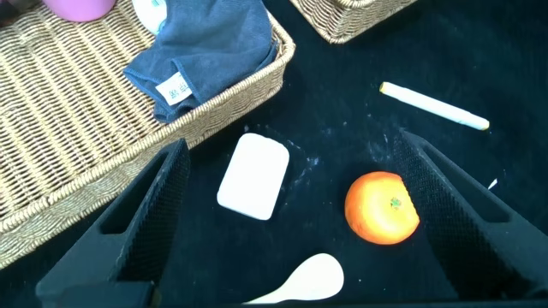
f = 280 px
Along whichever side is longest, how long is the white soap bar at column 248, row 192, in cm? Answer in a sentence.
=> A ruler laid along the white soap bar at column 248, row 192 would read about 8.5cm.
